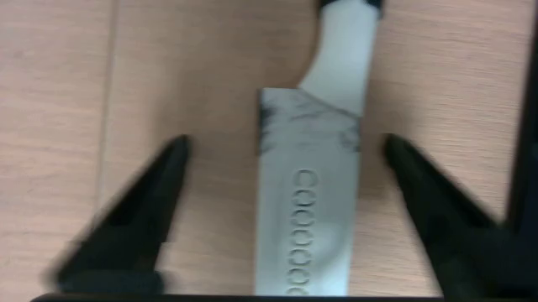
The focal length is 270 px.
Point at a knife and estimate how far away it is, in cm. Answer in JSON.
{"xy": [311, 114], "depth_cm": 12.4}
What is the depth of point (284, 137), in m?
0.125
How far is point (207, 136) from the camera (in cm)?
13.8
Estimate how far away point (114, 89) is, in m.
0.139
